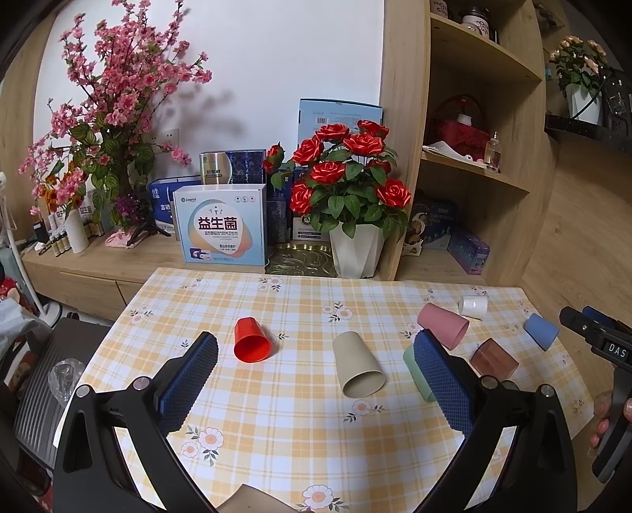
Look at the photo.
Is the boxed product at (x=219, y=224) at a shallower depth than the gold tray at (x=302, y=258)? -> yes
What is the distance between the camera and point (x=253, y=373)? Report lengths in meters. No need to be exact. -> ~0.38 meters
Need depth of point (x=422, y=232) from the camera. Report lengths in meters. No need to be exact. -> ~0.80 meters
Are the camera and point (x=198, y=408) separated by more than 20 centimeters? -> yes
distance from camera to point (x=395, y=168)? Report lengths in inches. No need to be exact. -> ~23 inches
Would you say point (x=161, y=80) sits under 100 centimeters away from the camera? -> yes
